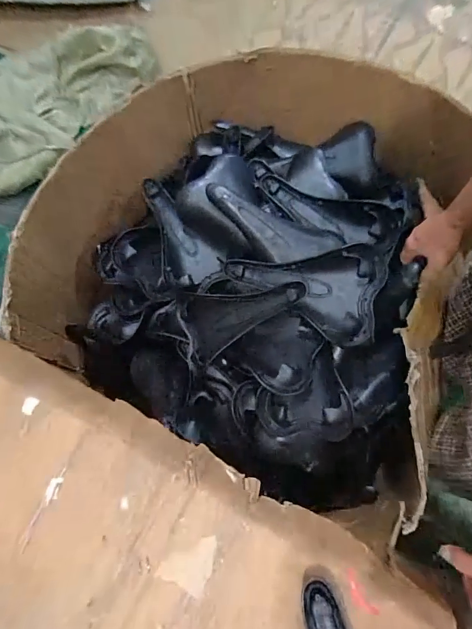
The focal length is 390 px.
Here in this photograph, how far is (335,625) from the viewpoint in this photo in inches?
15.85

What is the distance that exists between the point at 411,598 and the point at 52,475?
1.412 feet

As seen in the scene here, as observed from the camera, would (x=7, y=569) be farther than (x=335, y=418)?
No

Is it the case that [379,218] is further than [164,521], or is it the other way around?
[379,218]

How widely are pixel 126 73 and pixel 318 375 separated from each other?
4.175 ft

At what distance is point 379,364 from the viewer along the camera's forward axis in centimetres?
75.1

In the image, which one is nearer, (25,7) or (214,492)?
(214,492)

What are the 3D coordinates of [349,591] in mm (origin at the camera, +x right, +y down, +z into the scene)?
(122, 297, 415)

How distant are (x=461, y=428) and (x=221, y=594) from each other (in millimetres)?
425

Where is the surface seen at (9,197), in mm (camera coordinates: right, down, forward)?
(-765, -397, 1308)

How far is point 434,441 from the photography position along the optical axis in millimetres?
625

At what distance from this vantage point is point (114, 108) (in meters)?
1.346

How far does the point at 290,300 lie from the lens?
1.995ft

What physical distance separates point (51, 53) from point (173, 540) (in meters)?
1.502

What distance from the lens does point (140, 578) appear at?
0.428 m

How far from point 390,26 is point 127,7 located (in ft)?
3.357

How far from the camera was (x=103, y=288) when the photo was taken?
2.740 feet

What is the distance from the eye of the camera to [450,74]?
4.624ft

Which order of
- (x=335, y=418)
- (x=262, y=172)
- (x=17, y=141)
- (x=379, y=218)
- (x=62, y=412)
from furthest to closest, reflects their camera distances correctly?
(x=17, y=141) → (x=262, y=172) → (x=379, y=218) → (x=335, y=418) → (x=62, y=412)

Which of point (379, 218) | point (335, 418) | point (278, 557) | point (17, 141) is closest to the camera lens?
point (278, 557)

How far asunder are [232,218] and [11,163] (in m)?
0.988

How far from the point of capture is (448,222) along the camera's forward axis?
1.682 ft

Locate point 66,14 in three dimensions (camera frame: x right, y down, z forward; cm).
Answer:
(-61.5, -108.7, 140.3)
